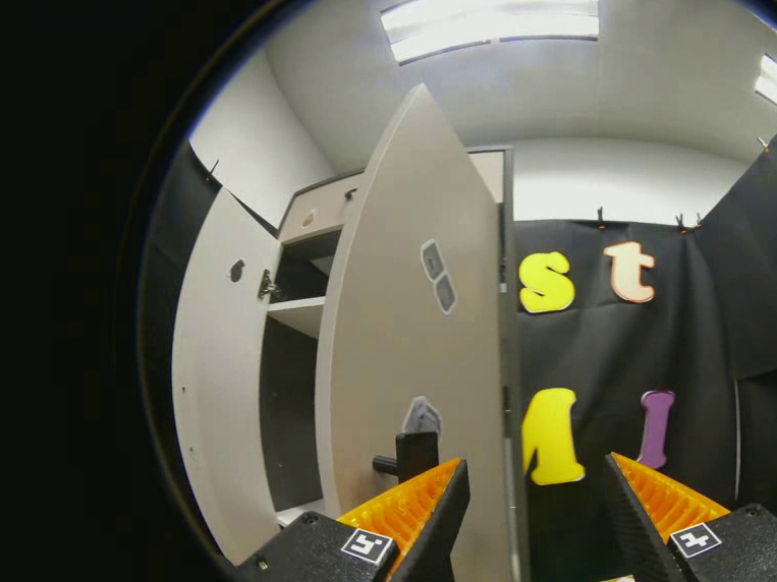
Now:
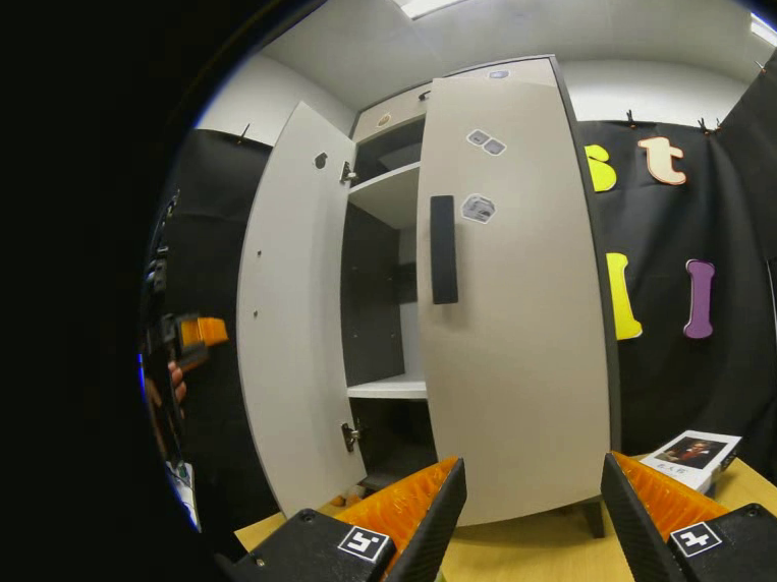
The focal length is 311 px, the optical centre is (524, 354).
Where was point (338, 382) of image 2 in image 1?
[265, 506]
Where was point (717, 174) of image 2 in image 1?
[690, 283]
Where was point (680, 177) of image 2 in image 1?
[647, 293]
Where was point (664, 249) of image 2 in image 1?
[619, 380]
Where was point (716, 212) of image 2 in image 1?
[683, 329]
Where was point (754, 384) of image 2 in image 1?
hidden
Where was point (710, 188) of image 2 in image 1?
[680, 301]
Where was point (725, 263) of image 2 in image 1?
[687, 388]
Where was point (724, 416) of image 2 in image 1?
hidden
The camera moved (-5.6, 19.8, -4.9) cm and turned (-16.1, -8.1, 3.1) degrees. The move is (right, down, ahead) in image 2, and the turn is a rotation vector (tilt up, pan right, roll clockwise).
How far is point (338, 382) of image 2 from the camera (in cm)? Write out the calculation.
In image 1: (265, 506)
Lens distortion: too large to triangulate
Depth ≈ 51.2 cm
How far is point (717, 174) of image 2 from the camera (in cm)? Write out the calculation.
In image 1: (690, 283)
Lens distortion: too large to triangulate
Depth ≈ 70.4 cm
